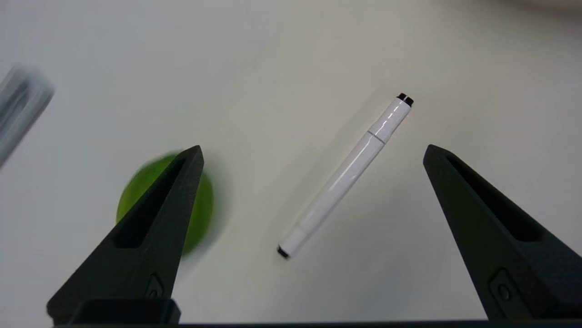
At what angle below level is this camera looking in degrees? 78
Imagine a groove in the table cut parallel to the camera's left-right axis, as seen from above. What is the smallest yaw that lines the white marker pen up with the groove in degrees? 53
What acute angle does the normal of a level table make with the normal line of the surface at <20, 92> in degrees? 11
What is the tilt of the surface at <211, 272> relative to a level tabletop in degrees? 0
